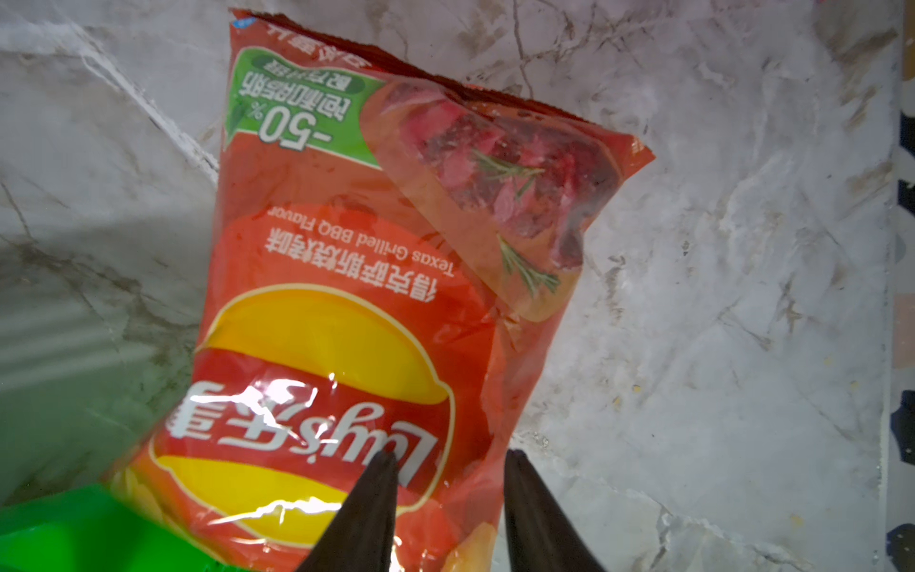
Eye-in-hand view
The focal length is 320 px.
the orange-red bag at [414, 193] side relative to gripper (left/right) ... Left
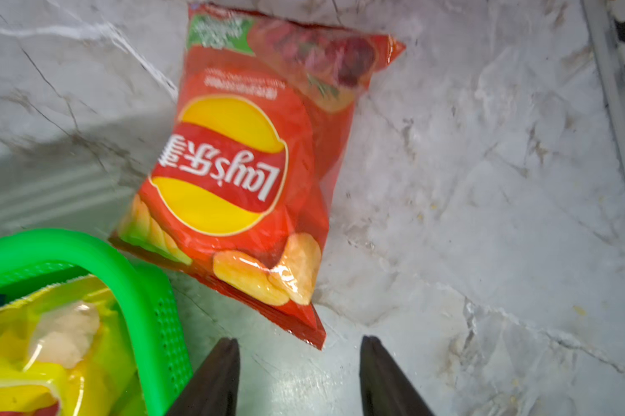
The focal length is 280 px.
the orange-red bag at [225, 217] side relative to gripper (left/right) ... Left
